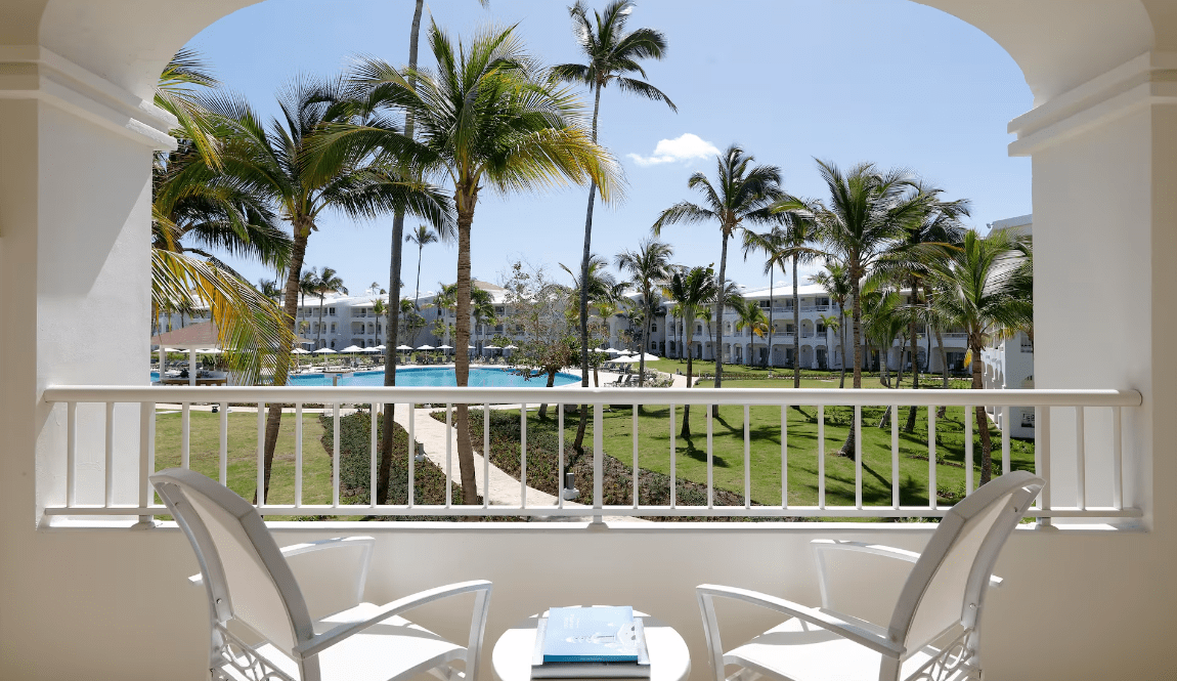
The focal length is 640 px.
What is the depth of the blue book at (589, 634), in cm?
195.0
